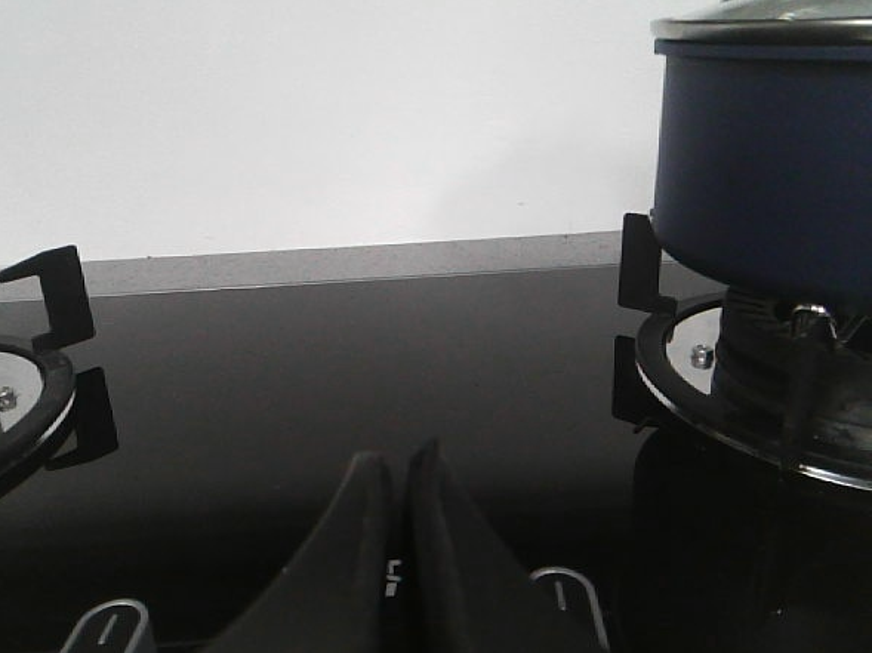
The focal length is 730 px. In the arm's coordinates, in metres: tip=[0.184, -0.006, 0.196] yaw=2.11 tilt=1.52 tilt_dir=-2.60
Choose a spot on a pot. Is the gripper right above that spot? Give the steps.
Pot: pixel (770, 148)
Where the gripper would land: below the image
Offset right in the image ~ 0.125 m
Offset up in the image ~ 0.145 m
Image right, in the arm's axes = (cos(yaw), sin(yaw)) = (cos(2.11), sin(2.11)) = (-0.513, 0.858)
Image up, in the arm's axes = (-sin(yaw), cos(yaw)) = (-0.858, -0.513)
Move = offset right * image right + offset up * image up = 0.125 * (-0.513, 0.858) + 0.145 * (-0.858, -0.513) = (-0.189, 0.033) m
Goal = tip + move = (0.184, -0.006) + (-0.189, 0.033) = (-0.005, 0.027) m
Length of the move = sqrt((-0.189)**2 + 0.033**2) = 0.192 m
Lined up (within 0.02 m)? 0.192 >= 0.02, so no
